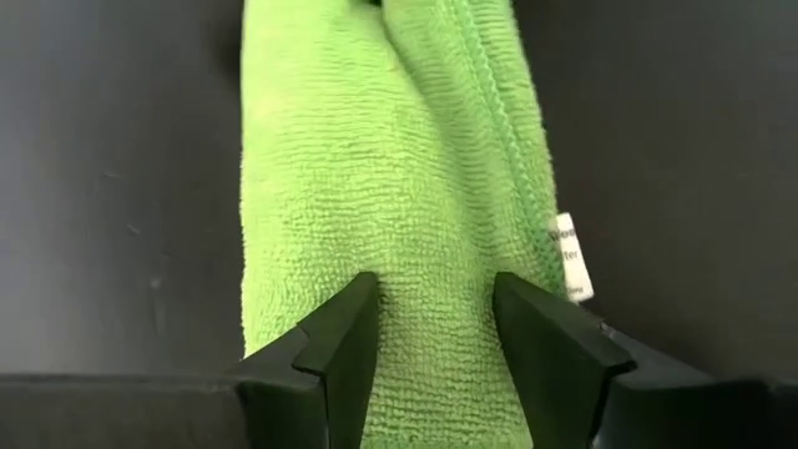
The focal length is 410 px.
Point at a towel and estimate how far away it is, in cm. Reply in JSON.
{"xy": [388, 187], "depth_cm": 10.7}
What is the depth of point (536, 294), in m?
0.089
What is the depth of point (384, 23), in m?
0.123
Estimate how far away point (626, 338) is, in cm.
6.9
